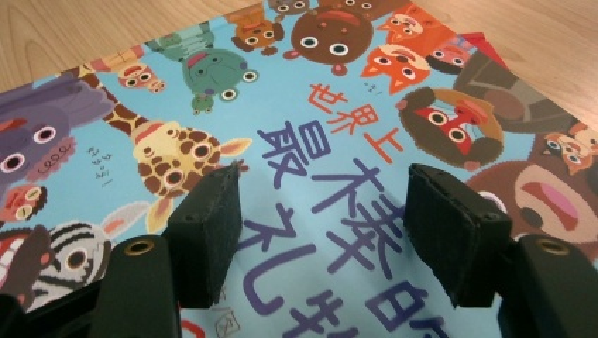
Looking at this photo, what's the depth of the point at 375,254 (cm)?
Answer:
10 centimeters
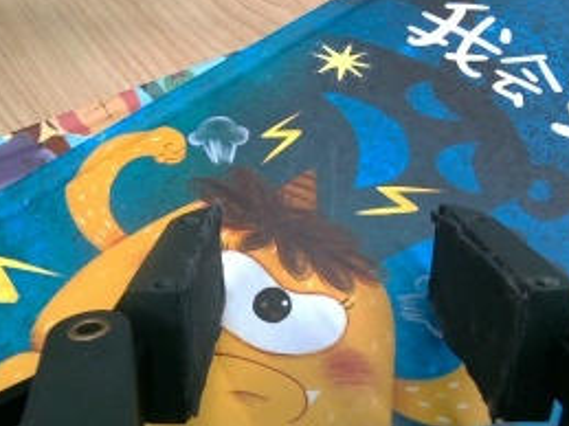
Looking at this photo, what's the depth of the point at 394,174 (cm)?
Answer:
13 centimeters
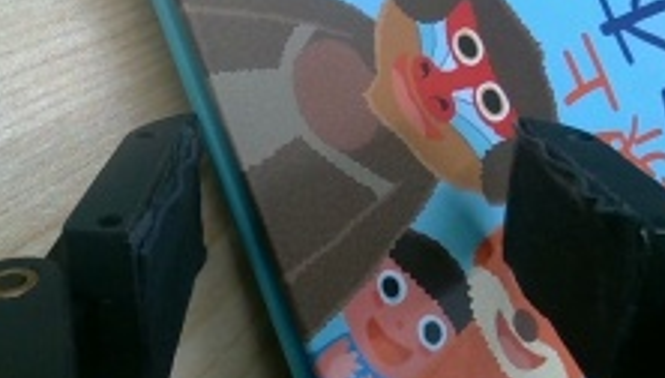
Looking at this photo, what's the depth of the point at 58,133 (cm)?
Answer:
10 centimeters
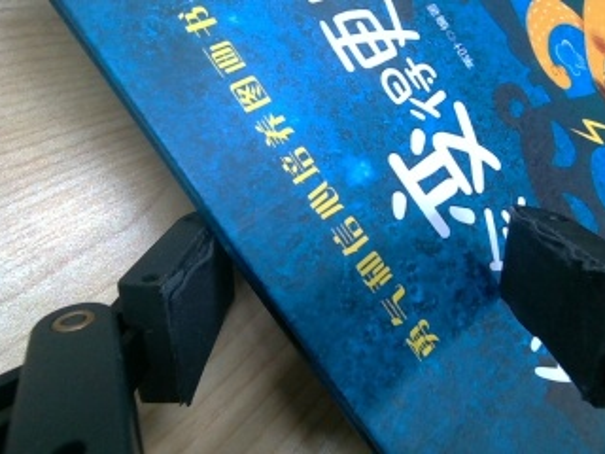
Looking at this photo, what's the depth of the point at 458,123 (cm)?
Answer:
11 centimeters
